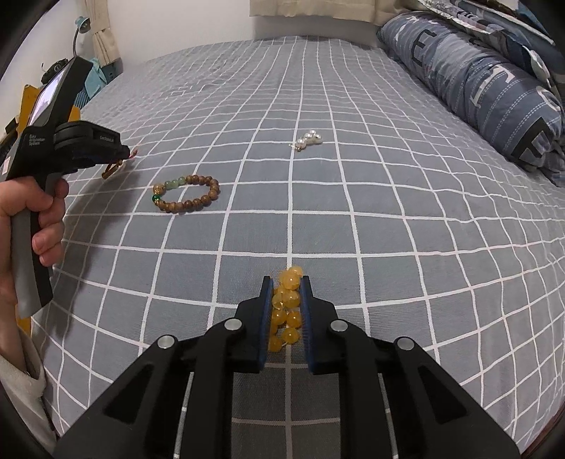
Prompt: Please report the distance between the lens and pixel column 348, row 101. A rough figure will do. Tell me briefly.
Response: It's about 35 cm away.

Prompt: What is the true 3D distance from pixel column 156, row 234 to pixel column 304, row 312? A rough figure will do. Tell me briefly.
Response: That's roughly 14 cm.

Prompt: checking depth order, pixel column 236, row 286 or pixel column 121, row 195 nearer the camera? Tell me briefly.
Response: Pixel column 236, row 286 is closer to the camera.

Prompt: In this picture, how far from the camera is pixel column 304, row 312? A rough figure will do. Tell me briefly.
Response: I'd estimate 8 cm.

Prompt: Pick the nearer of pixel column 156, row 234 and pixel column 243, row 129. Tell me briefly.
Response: That's pixel column 156, row 234.

